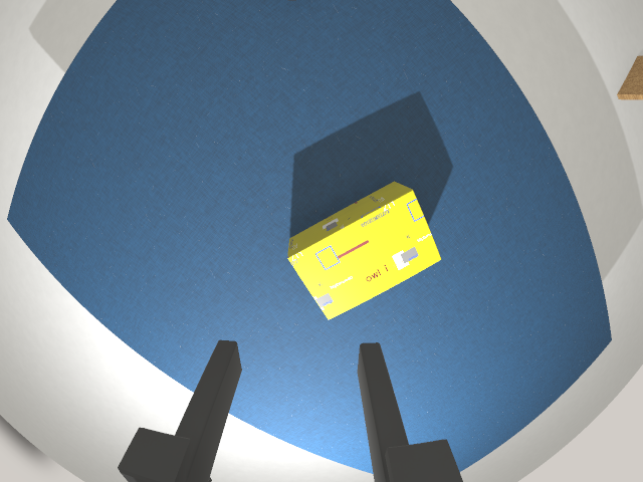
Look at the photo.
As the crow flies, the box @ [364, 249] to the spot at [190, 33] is 425 mm.
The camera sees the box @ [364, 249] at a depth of 390 mm.
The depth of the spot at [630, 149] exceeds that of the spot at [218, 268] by 574 mm.
